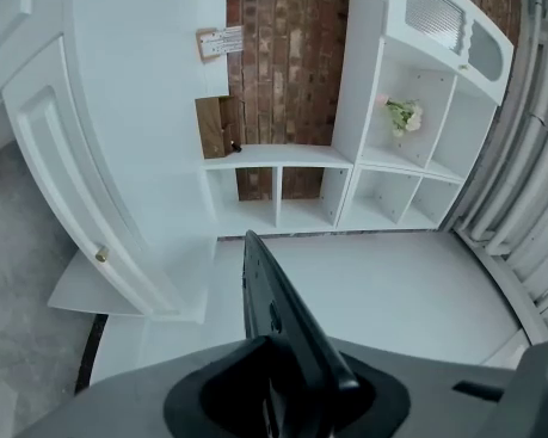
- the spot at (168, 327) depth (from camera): 68 cm.
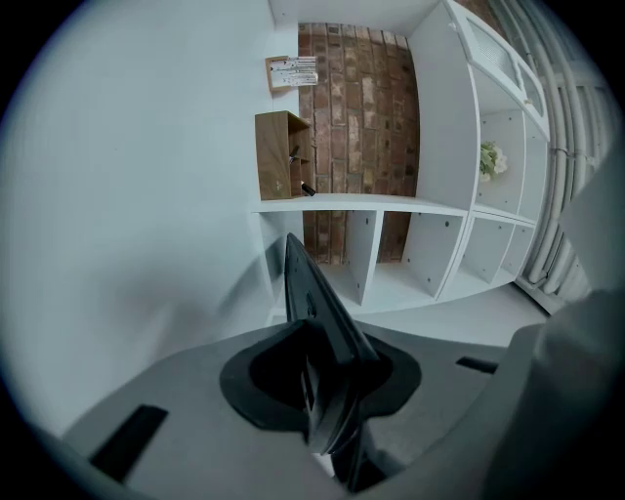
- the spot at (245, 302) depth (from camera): 25 cm.
